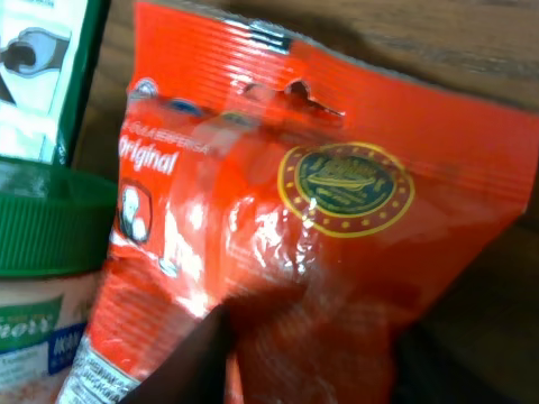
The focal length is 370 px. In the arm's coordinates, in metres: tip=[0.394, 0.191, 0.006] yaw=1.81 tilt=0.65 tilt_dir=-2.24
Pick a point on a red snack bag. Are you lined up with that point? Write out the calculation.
Red snack bag: pixel (326, 181)
Spot straight below the gripper: (297, 334)
Offset right in the picture ~ 0.013 m
Offset up in the picture ~ 0.038 m
Picture right, in the arm's axes = (cos(yaw), sin(yaw)) = (cos(1.81), sin(1.81)) = (-0.237, 0.972)
Picture up, in the arm's axes = (-sin(yaw), cos(yaw)) = (-0.972, -0.237)
Move = offset right * picture right + offset up * picture up = 0.013 * (-0.237, 0.972) + 0.038 * (-0.972, -0.237) = (-0.040, 0.004) m
Goal = tip + move = (0.394, 0.191) + (-0.040, 0.004) = (0.354, 0.195) m
Distance to move = sqrt((-0.040)**2 + 0.004**2) = 0.040 m
Lined up (within 0.02 m)? 0.040 >= 0.02, so no
